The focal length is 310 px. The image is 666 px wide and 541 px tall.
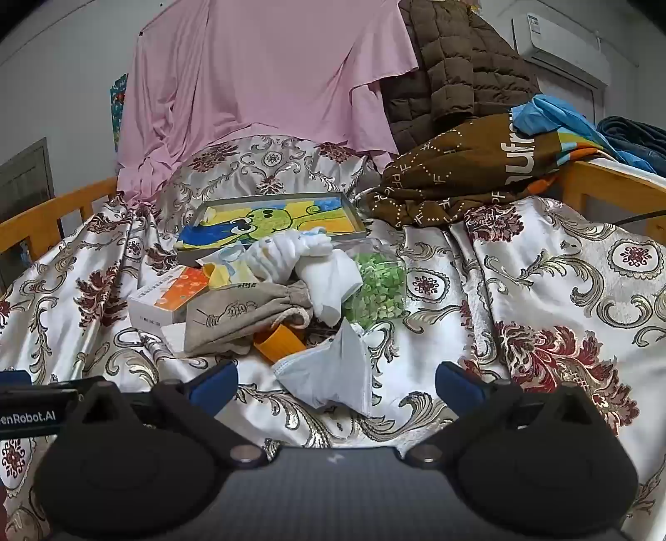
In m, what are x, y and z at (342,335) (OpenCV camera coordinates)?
(0.005, 0.043, 0.292)

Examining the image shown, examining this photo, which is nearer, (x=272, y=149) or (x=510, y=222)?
(x=510, y=222)

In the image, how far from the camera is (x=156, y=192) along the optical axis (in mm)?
841

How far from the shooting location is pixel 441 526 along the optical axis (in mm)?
36

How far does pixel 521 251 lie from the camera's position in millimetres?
372

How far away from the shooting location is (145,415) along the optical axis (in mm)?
70

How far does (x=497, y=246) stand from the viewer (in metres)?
0.395

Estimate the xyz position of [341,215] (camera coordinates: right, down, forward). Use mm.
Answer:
(11, -169, 689)

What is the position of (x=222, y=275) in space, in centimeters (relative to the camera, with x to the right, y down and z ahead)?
(-14.4, -1.8, 37.0)

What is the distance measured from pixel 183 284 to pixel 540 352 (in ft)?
1.392

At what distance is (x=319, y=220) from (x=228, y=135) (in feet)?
1.778

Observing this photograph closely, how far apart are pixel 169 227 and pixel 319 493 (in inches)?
29.99

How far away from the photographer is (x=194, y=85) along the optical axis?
37.15 inches

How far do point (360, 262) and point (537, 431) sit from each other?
323 millimetres

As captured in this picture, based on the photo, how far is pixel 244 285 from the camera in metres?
0.322

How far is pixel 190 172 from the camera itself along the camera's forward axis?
0.771 meters

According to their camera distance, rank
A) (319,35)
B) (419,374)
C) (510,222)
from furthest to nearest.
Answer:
(319,35), (510,222), (419,374)

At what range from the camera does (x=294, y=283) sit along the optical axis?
33.7 centimetres

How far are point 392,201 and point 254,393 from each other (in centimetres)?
51.6

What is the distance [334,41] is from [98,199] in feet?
3.459

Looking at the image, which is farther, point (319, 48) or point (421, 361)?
point (319, 48)

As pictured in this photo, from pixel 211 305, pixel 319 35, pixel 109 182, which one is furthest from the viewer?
pixel 319 35

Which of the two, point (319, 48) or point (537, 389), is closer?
point (537, 389)
